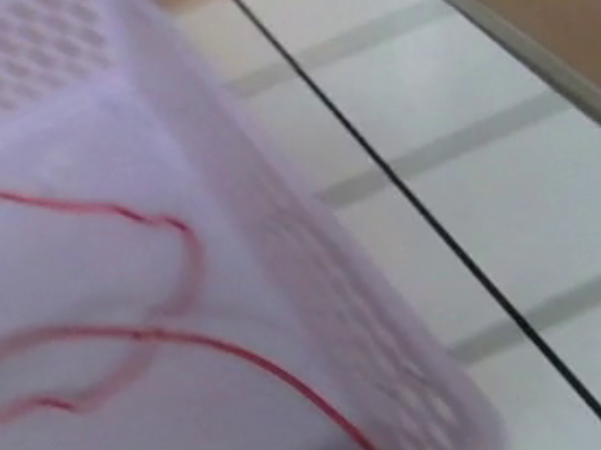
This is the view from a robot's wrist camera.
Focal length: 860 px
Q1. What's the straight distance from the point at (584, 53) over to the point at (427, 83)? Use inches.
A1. about 4.0 inches

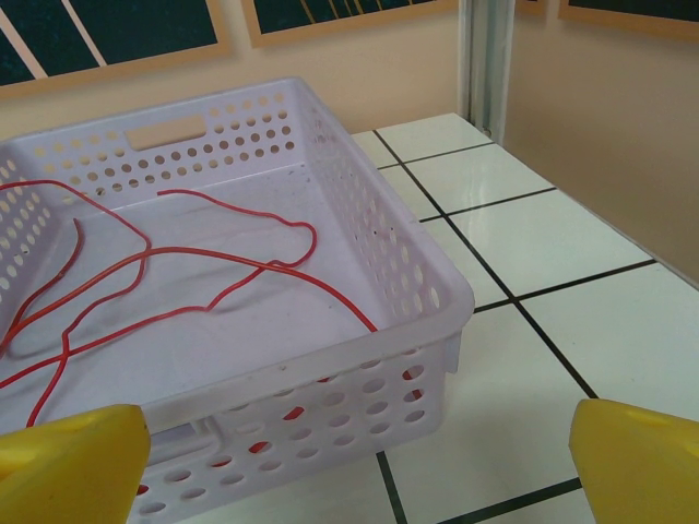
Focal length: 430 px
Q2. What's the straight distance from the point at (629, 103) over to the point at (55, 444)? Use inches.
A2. about 15.3 inches

